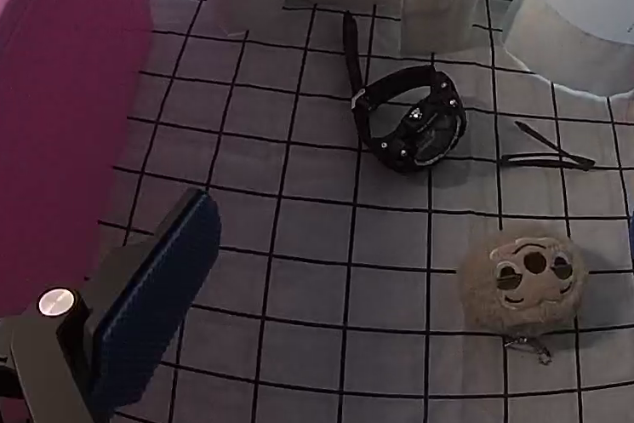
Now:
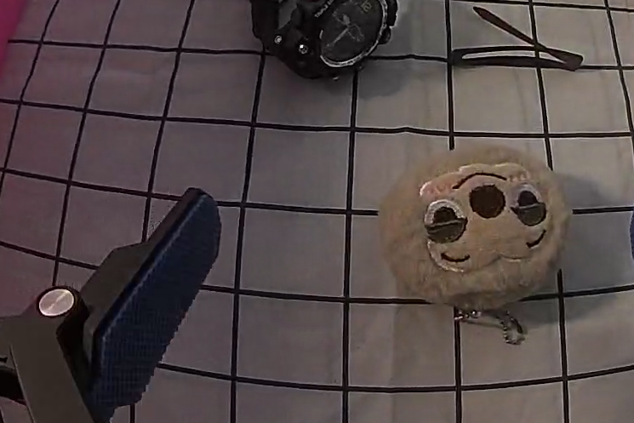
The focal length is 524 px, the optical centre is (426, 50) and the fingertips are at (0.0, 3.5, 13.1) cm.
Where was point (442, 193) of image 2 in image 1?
[505, 257]
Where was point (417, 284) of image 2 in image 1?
[487, 318]
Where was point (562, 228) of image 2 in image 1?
[582, 282]
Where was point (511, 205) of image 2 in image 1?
[550, 265]
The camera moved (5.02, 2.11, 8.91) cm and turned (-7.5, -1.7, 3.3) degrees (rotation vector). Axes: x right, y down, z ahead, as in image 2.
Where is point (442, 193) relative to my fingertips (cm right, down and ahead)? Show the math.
Match in image 1: (505, 257)
Lens distortion: too large to triangulate
Depth ≈ 18.7 cm
Right of the camera ≈ 0.6 cm
Down from the camera ≈ 5.3 cm
From the fingertips = (right, down, depth) - fingertips = (0.6, 5.3, 18.7) - (0.0, 3.5, 13.1) = (0.6, 1.8, 5.6) cm
Between the fingers? no
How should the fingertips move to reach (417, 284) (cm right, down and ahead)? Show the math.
Match in image 1: (487, 318)
Lens distortion: too large to triangulate
Depth ≈ 17.6 cm
Right of the camera ≈ -0.3 cm
Down from the camera ≈ 8.5 cm
From the fingertips = (right, down, depth) - fingertips = (-0.3, 8.5, 17.6) - (0.0, 3.5, 13.1) = (-0.3, 5.0, 4.5) cm
Between the fingers? no
